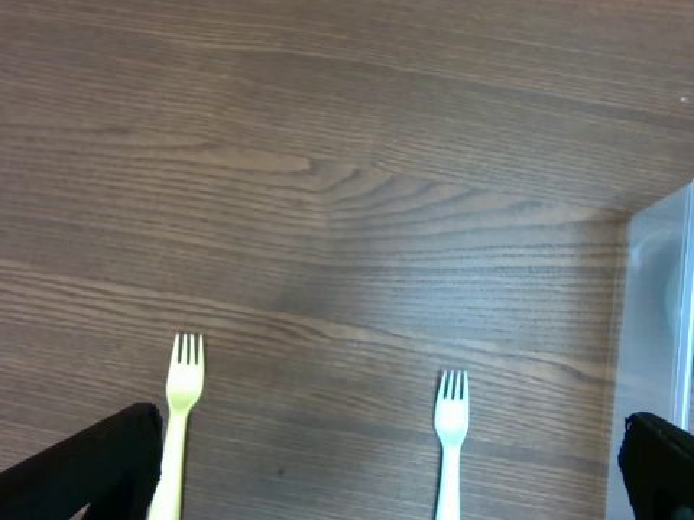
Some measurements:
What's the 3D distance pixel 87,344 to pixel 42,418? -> About 6.0 cm.
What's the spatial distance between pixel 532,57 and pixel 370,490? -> About 36.9 cm.
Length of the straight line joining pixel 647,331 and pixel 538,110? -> About 19.3 cm.
